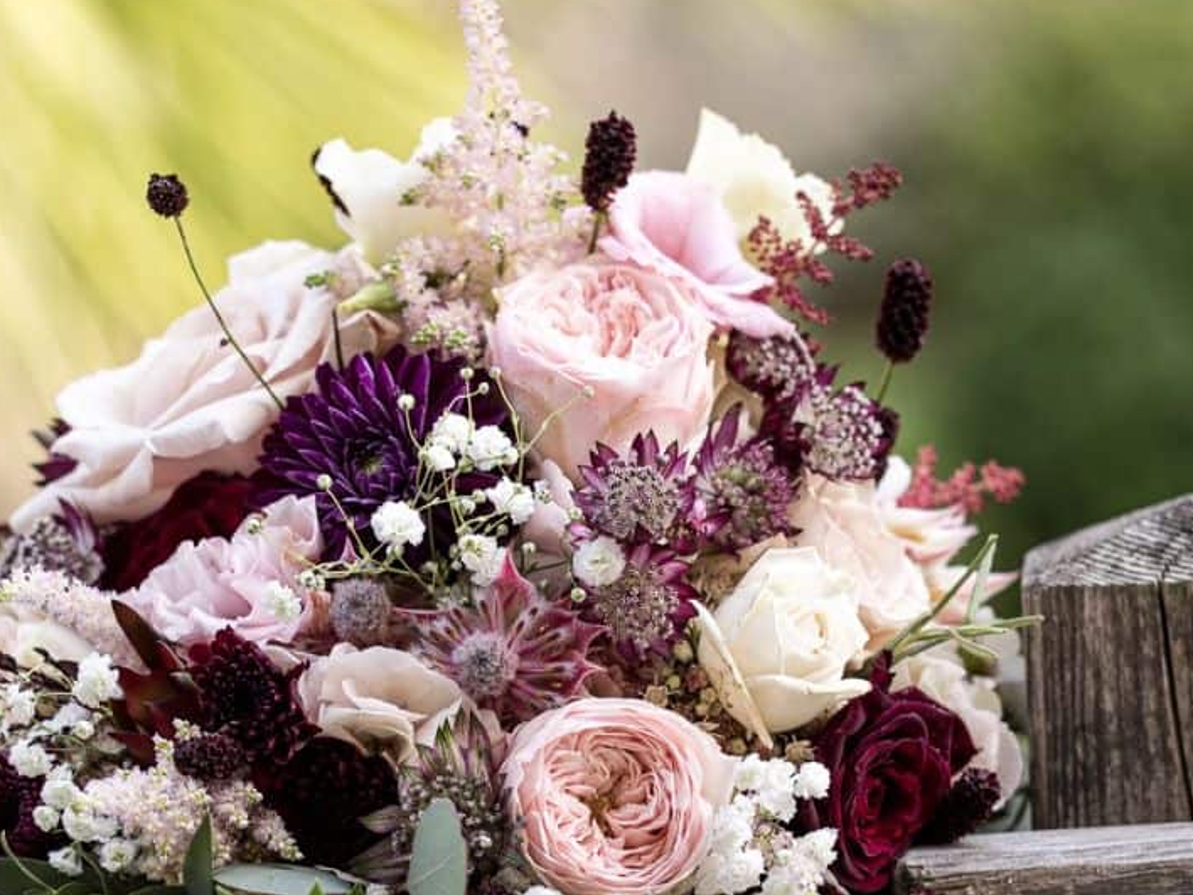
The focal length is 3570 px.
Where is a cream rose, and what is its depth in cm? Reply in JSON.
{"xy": [194, 390], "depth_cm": 95.4}
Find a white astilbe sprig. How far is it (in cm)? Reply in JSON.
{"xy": [486, 191], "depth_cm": 94.4}
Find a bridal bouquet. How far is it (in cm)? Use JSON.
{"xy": [457, 725], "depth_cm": 90.7}
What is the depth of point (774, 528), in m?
0.94
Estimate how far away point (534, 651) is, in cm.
91.6
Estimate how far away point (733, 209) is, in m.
0.98
